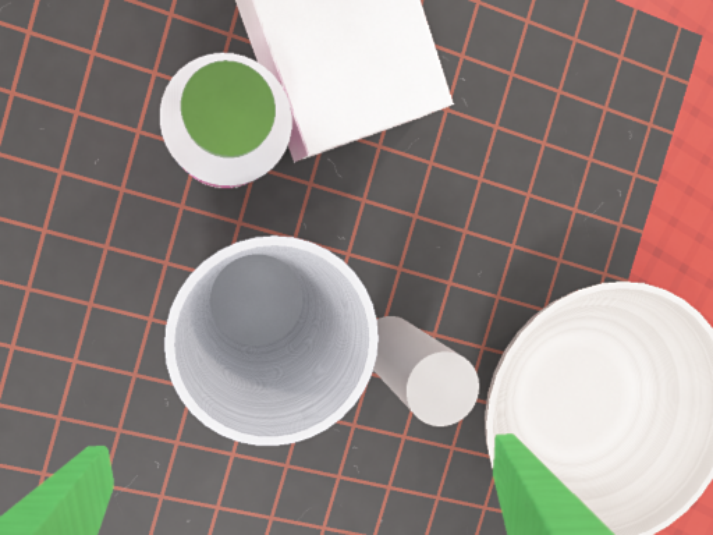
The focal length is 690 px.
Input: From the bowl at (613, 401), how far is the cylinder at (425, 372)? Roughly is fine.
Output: 16 cm.
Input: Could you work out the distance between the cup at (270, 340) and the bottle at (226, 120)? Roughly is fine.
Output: 14 cm.
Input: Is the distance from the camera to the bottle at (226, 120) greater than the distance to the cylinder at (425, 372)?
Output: Nope.
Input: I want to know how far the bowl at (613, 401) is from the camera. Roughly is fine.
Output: 37 cm.
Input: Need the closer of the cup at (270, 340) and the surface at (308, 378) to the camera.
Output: The surface at (308, 378).
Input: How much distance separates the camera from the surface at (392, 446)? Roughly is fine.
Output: 36 cm.
